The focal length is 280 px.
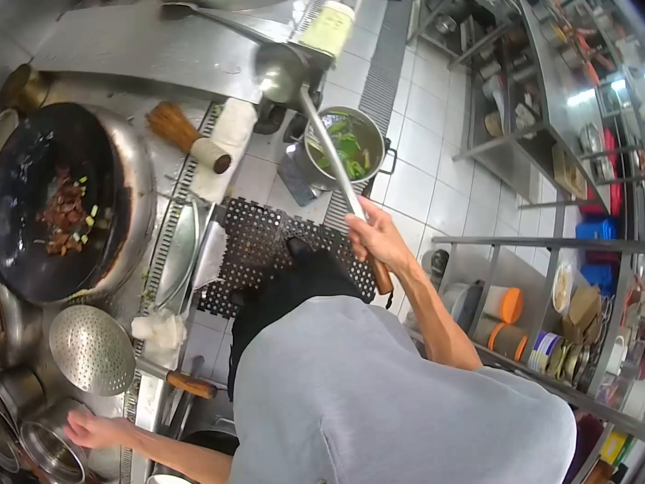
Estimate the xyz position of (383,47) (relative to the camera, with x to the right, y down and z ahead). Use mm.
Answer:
(445, -1278, 1506)

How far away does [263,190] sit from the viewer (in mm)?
1337

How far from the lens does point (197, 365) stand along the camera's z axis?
1.177 metres

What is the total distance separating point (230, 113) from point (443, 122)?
1.507 m

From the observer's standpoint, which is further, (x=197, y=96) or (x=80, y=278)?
(x=197, y=96)

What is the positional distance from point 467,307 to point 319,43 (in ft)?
4.256

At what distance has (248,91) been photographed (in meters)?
0.593

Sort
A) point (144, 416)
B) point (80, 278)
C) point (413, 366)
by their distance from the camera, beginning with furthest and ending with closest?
point (144, 416) > point (80, 278) > point (413, 366)

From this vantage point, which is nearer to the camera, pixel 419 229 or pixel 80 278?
pixel 80 278

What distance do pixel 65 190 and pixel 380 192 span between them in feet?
4.577

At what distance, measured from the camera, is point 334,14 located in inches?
24.86

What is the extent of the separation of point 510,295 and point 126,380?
1291 mm

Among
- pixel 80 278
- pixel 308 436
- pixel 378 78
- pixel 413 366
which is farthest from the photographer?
pixel 378 78

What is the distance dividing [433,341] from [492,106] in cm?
167.2

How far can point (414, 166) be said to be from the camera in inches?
61.21

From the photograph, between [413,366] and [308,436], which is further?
[413,366]

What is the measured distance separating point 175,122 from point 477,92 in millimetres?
1828

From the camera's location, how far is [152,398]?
1.703 feet

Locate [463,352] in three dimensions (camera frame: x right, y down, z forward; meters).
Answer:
(0.219, 0.160, 0.367)

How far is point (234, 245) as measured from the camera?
1314 millimetres

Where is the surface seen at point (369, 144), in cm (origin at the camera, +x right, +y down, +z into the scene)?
(16.4, -32.9, 90.7)

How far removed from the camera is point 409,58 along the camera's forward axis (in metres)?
1.541

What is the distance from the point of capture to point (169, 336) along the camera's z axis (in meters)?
0.496
